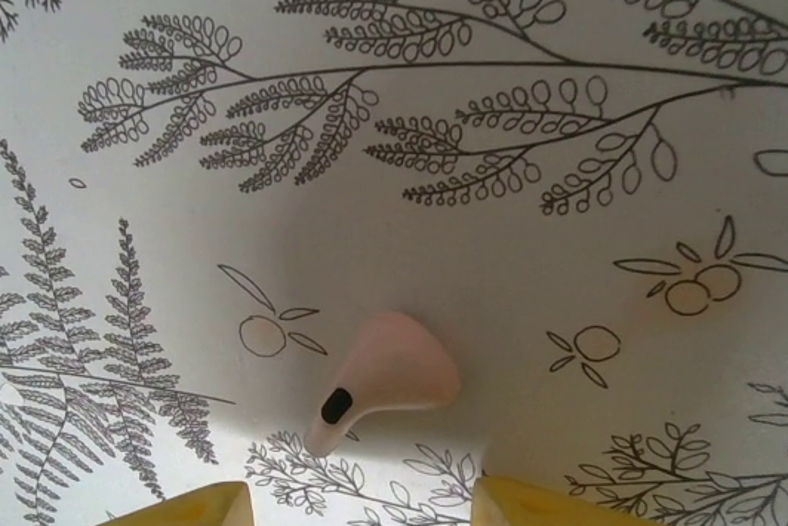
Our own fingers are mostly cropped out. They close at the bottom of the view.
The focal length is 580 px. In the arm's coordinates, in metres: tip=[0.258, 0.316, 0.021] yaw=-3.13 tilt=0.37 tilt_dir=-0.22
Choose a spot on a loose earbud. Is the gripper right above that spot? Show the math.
Loose earbud: at (374, 380)
Spot straight below the gripper: (378, 473)
Offset right in the image ~ 0.003 m
Offset up in the image ~ 0.025 m
Image right, in the arm's axes = (cos(yaw), sin(yaw)) = (cos(-3.13), sin(-3.13)) = (-1.000, -0.012)
Image up, in the arm's axes = (-sin(yaw), cos(yaw)) = (0.012, -1.000)
Move = offset right * image right + offset up * image up = 0.003 * (-1.000, -0.012) + 0.025 * (0.012, -1.000) = (-0.003, -0.025) m
Target = tip + move = (0.258, 0.316) + (-0.003, -0.025) = (0.255, 0.291) m
Length of the move = sqrt((-0.003)**2 + (-0.025)**2) = 0.025 m
Lined up (within 0.02 m)? 0.025 >= 0.02, so no
